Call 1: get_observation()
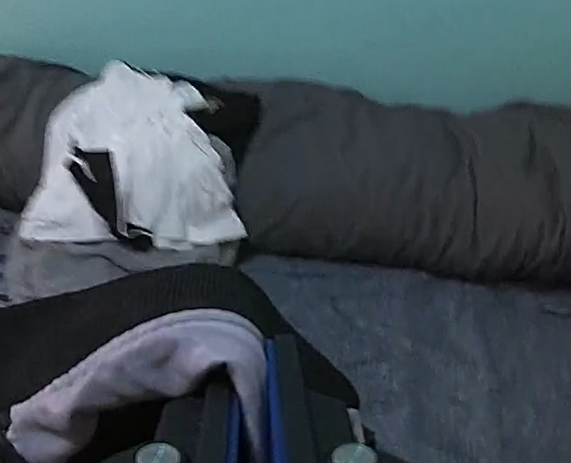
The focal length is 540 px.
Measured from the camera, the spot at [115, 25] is 98.4 cm away.
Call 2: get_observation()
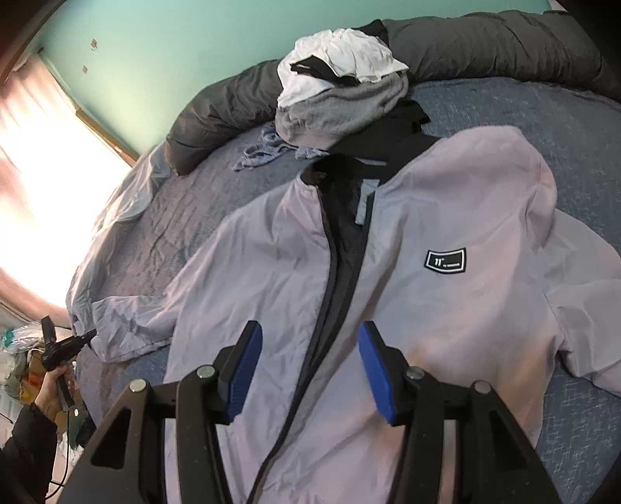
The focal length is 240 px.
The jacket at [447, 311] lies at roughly 16.7 cm from the camera.
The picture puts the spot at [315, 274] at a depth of 26.0 cm.
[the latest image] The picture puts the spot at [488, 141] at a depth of 16.4 cm.
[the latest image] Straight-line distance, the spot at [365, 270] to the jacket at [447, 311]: 8.9 cm.
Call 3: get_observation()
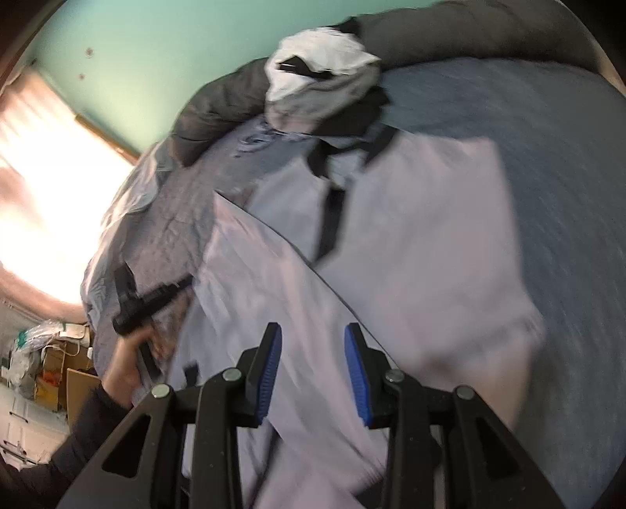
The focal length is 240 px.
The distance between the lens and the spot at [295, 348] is 27.0 cm.
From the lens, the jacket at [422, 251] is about 23.0 cm away.
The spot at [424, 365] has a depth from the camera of 19.0 cm.
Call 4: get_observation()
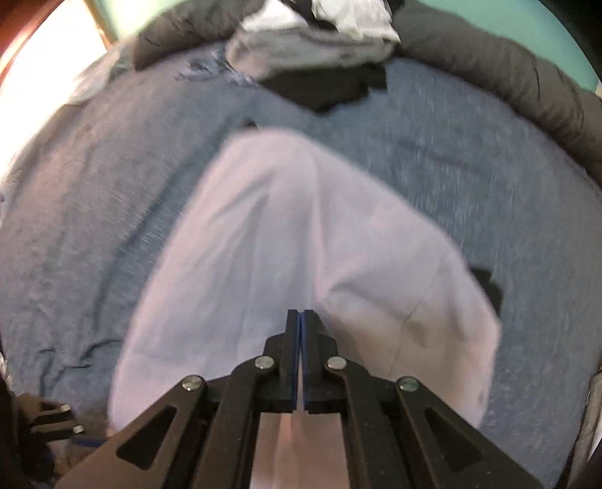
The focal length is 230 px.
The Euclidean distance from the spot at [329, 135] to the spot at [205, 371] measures 26.5 cm.
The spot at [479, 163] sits 21.9 cm from the camera.
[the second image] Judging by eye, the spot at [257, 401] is 20.9 cm from the camera.
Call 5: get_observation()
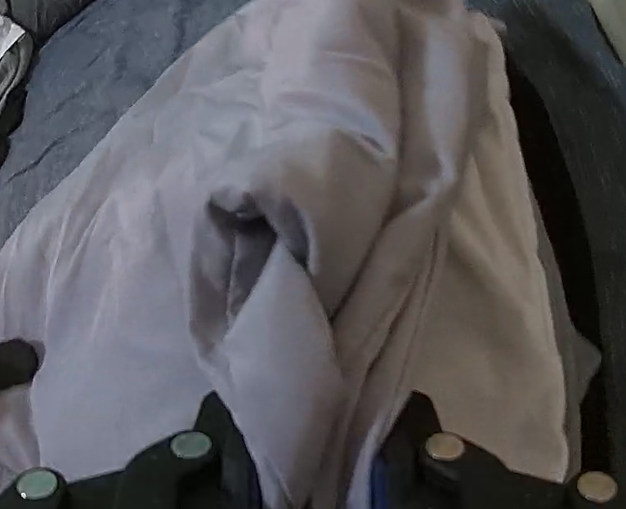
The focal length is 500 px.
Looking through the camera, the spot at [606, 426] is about 19.2 cm away.
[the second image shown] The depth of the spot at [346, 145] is 37.8 cm.
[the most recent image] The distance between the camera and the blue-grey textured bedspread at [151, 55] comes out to 58.5 cm.
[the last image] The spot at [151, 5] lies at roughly 65.0 cm from the camera.
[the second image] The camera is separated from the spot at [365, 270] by 22.7 cm.
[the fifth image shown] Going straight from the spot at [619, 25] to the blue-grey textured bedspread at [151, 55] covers 53.5 cm.
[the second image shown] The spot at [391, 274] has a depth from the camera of 21.7 cm.
